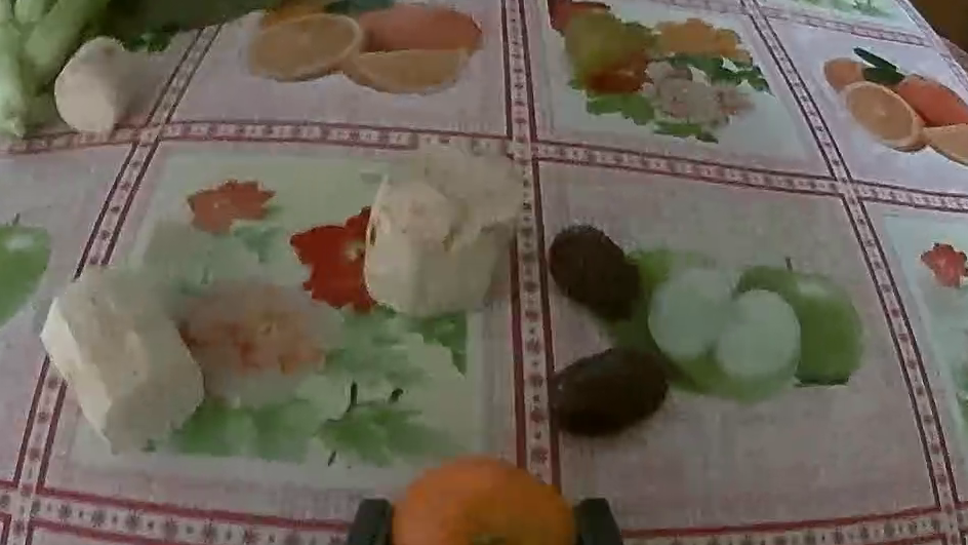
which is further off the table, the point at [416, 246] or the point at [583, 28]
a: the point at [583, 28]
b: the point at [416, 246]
b: the point at [416, 246]
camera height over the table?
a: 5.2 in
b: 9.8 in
a: 5.2 in
